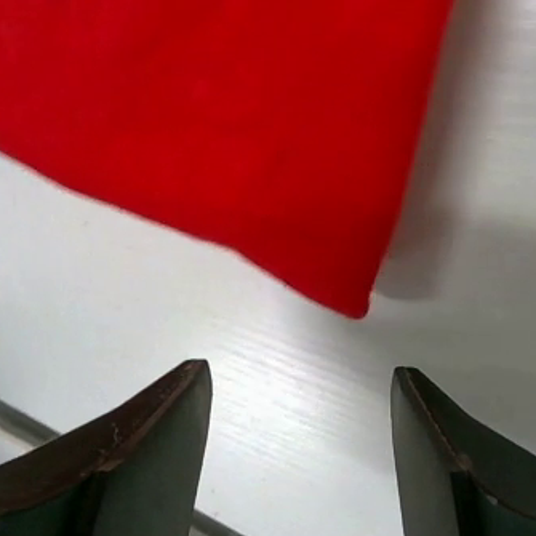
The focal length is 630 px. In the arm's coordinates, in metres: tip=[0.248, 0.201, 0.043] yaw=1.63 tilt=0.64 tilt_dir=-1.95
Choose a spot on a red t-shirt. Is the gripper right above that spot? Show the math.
Red t-shirt: pixel (133, 64)
Where the gripper would land: (364, 320)
Error right in the image ≈ -0.056 m
Error up in the image ≈ 0.061 m
Image right, in the arm's axes = (cos(yaw), sin(yaw)) = (cos(1.63), sin(1.63)) = (-0.059, 0.998)
Image up, in the arm's axes = (-sin(yaw), cos(yaw)) = (-0.998, -0.059)
Move = error right × image right + error up × image up = -0.056 × (-0.059, 0.998) + 0.061 × (-0.998, -0.059) = (-0.058, -0.059) m
New position = tip + move = (0.248, 0.201) + (-0.058, -0.059) = (0.190, 0.142) m
Distance to move = √((-0.058)² + (-0.059)²) = 0.083 m
Lined up (within 0.02 m)? 0.083 ≥ 0.02, so no
